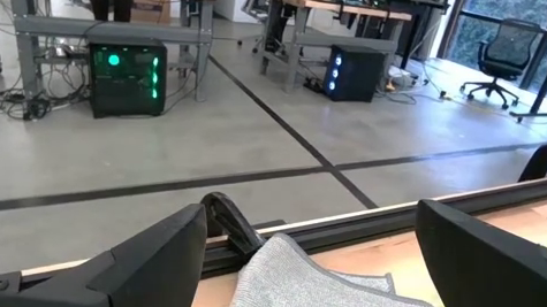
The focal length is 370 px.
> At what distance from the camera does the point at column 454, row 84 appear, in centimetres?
about 449.5 cm
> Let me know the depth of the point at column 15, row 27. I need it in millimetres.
about 2075 mm
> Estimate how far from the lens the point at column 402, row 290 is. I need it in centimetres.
about 31.9 cm
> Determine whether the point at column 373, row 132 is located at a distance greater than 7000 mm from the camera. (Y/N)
N
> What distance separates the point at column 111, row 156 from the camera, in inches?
about 77.5 in
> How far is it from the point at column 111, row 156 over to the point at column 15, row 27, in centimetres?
about 94.1 cm
